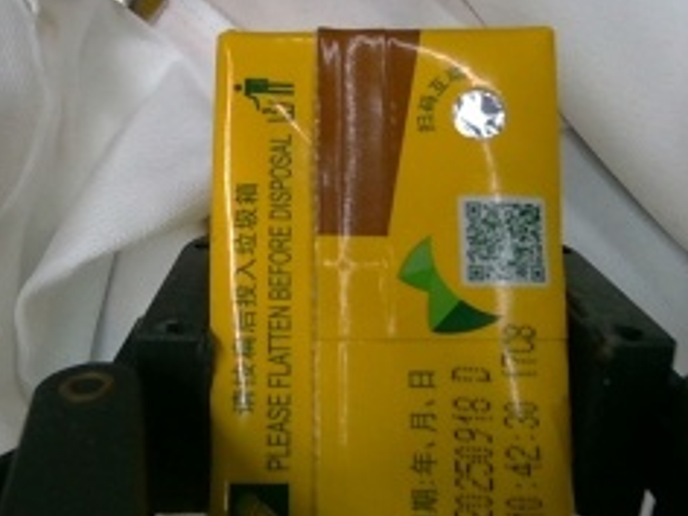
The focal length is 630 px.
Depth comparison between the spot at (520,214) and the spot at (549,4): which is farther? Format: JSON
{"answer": "spot at (549,4)"}

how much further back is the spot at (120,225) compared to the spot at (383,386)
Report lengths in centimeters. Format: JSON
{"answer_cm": 6.3}

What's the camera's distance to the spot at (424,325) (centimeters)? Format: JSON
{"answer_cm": 7.1}

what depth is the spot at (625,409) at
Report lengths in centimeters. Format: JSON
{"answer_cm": 7.3}

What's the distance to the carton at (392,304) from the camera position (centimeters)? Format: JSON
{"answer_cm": 7.0}

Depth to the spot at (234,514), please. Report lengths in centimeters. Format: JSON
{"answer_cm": 6.9}

